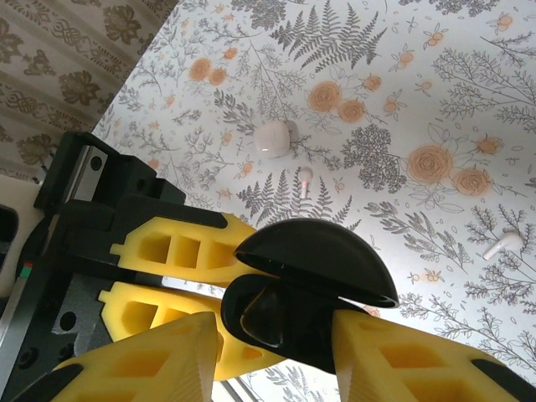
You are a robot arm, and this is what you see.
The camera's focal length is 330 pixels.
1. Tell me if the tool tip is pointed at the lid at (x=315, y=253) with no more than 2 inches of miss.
yep
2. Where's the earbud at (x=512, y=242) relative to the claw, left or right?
right
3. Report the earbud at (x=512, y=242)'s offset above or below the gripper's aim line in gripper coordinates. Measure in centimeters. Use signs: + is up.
-8.2
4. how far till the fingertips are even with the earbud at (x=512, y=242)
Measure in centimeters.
17.1
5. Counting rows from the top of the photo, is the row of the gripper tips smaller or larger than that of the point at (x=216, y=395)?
smaller
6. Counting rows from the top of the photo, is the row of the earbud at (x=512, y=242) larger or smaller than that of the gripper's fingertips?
smaller
